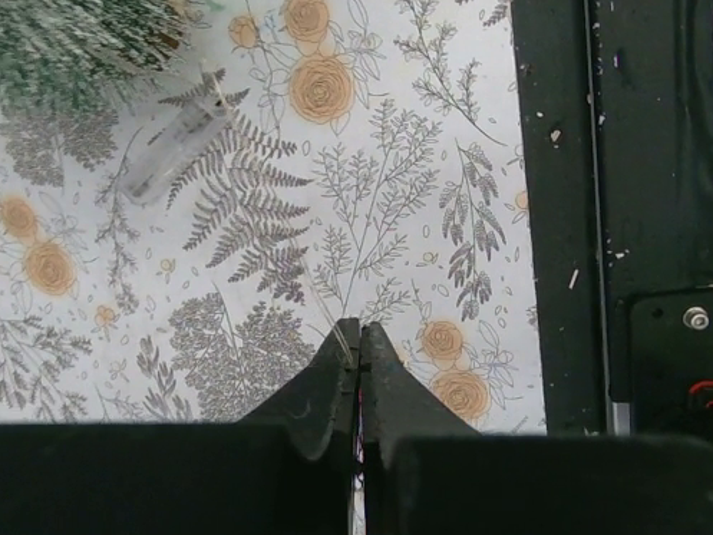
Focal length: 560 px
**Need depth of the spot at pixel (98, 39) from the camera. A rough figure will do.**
About 246 mm

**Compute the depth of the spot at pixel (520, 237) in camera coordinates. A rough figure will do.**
About 336 mm

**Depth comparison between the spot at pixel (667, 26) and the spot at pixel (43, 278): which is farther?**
The spot at pixel (43, 278)

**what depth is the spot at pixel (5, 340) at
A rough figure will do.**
About 430 mm

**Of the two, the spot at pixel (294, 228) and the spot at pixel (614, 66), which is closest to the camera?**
The spot at pixel (614, 66)

